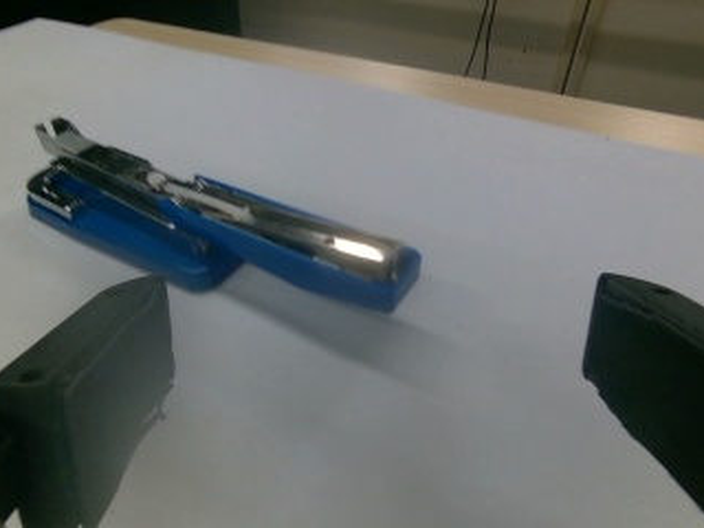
the camera and point (95, 51) less than 20 centimetres apart? Return a boolean.
false
Estimate the real-world distance between point (548, 245) and point (144, 324). (Unit: cm) No need to be exact.
19
Camera-wise, point (696, 82) or point (144, 324), which is closer?
point (144, 324)
Please tell me the depth of point (353, 333) as seen from the camera. (Unit: cm) No need to be exact.
19
What's the front-to-back distance from point (333, 342) to point (548, 245), relative to the camera in cm? No need to be exact.
4
Depth to point (62, 339), please. (Unit: cm) No need to be exact.
7
Distance between point (62, 339) and point (333, 342) please
(Unit: cm) No need to be exact.
12
